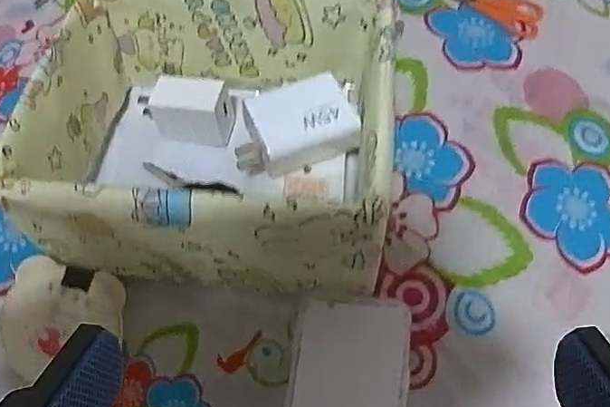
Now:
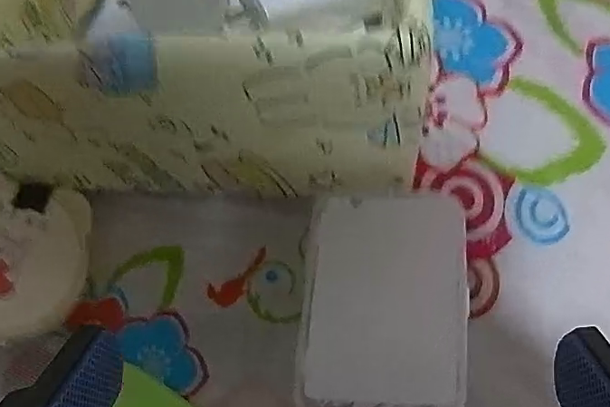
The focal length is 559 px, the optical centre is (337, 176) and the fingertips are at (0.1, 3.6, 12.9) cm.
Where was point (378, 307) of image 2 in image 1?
[343, 382]
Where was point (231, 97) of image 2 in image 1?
[244, 236]
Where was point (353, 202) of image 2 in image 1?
[328, 304]
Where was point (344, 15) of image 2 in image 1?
[330, 149]
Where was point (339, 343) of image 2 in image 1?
[315, 405]
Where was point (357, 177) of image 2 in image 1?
[332, 285]
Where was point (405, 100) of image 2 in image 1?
[369, 242]
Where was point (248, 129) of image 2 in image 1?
[254, 253]
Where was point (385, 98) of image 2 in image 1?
[354, 241]
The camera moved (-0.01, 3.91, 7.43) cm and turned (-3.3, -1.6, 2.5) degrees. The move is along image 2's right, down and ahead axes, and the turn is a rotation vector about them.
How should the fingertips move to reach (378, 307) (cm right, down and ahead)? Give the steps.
Same point in image 1: (343, 382)
Lens distortion: too large to triangulate
Depth by eye ≈ 18.9 cm
Right of the camera = (x - centre x) · depth / focal length = (378 - 337) · 18.9 / 559 = 1.4 cm
Down from the camera = (y - centre y) · depth / focal length = (307 - 176) · 18.9 / 559 = 4.4 cm
From the fingertips = (right, down, depth) - fingertips = (1.4, 4.4, 18.9) - (0.1, 3.6, 12.9) = (1.3, 0.8, 6.0) cm
Would closing now pinch that exact spot? no
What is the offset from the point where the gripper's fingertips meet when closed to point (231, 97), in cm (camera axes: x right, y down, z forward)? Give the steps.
Same point in image 1: (244, 236)
Lens distortion: small
With the camera's turn undone = (244, 236) rotated by (3.3, 1.6, -2.5) degrees = (262, 207)
Disparity in y = 207 - 97 = 110 px
Pixels from centre = 207 - 176 = 31 px
Depth = (focal length · move down - pixels from centre · move ahead) / disparity = (559 · 3.91 - 31 · 7.43) / 110 = (2185.69 - 230.33) / 110 = 1955.36 / 110 = 17.8 cm
Right of the camera ≈ -3.5 cm
Down from the camera ≈ -2.6 cm
From the fingertips = (right, down, depth) - fingertips = (-3.5, -2.6, 17.8) - (0.1, 3.6, 12.9) = (-3.6, -6.2, 4.9) cm
Would closing now pinch that exact spot? no
